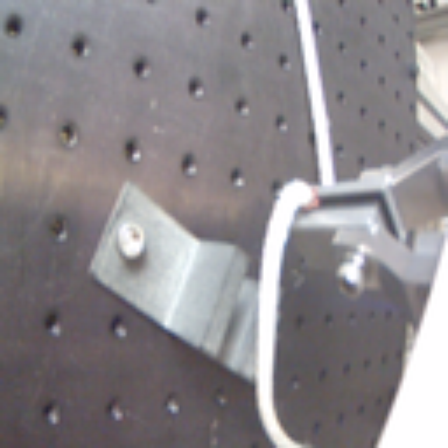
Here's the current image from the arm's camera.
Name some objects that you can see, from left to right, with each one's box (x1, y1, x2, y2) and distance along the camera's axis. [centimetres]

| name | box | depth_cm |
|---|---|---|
| metal bracket | [91, 186, 256, 382] | 13.0 |
| silver screw | [119, 224, 147, 262] | 12.4 |

